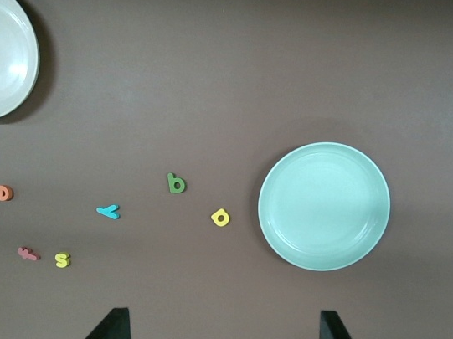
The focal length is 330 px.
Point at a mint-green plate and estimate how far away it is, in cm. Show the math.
Position in the image: (324, 202)
Endpoints: (258, 206), (389, 206)
Span in the image = 389 - 258 = 131 px
Physical span: about 19.9 cm
Depth = focal length * physical span / span in the image = 330 * 19.9 / 131 = 50.1 cm
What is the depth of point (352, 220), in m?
0.510
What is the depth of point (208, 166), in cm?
50.9
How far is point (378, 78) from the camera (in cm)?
47.7
